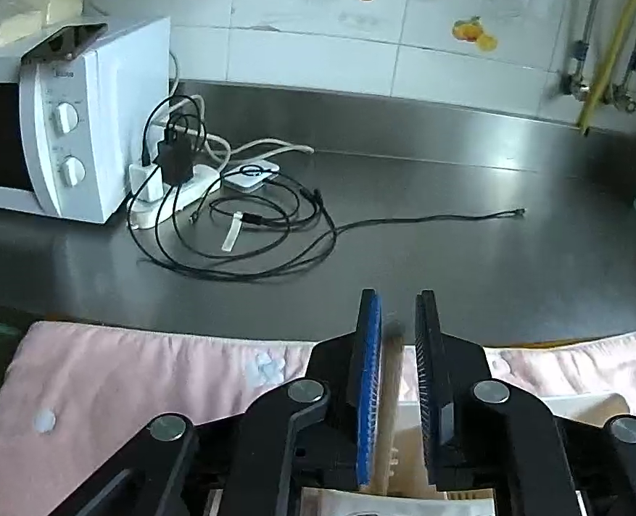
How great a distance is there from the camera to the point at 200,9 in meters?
0.738

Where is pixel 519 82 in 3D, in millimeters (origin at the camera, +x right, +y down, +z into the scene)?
(415, -361, 809)

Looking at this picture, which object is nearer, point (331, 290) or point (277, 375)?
point (277, 375)

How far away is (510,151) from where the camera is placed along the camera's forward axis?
0.884 m

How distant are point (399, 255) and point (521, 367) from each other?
0.813 feet

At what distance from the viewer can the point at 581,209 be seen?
78.1cm

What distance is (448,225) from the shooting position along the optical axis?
697 mm

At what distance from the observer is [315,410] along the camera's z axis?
3.20 inches

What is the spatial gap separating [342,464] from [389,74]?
0.850 m

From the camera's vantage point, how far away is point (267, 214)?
0.678m

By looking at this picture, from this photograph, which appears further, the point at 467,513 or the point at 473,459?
the point at 467,513

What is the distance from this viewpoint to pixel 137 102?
624 mm

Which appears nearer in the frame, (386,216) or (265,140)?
(386,216)

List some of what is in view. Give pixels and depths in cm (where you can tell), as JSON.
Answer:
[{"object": "white microwave", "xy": [23, 137], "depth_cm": 49.1}, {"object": "blurred wooden chopstick", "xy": [390, 375]}]

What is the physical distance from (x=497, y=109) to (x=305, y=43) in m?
0.424

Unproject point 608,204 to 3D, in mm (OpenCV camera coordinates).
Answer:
(622, -99, 812)

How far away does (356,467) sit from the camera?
0.072 metres

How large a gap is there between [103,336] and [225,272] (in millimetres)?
186
